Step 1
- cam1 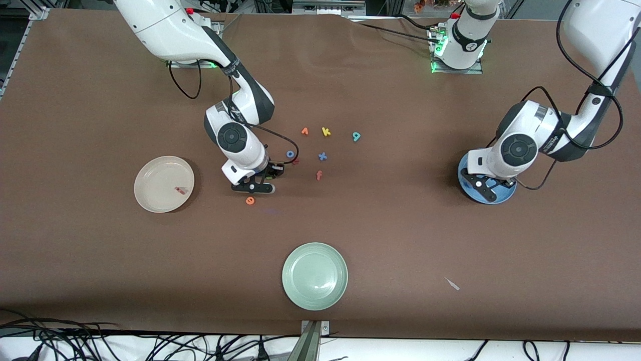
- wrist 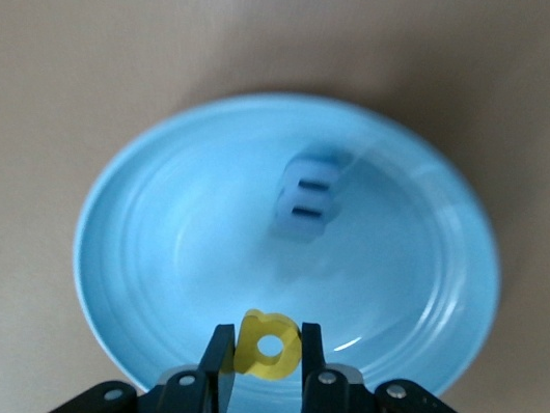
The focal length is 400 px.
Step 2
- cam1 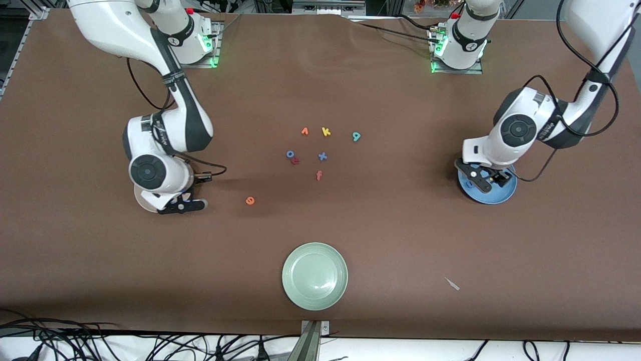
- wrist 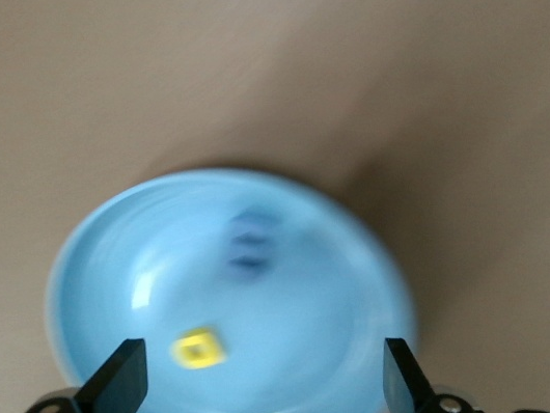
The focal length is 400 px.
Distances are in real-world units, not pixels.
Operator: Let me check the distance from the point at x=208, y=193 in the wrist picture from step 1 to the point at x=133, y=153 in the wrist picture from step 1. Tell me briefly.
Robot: About 1.7 in.
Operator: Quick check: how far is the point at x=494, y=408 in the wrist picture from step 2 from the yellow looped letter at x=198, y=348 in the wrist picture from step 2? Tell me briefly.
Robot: Looks like 7.6 in.
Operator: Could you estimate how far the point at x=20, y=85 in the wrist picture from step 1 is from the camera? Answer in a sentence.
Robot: Its depth is about 7.2 in.
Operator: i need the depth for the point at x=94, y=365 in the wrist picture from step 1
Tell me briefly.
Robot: Roughly 10.3 in from the viewpoint.
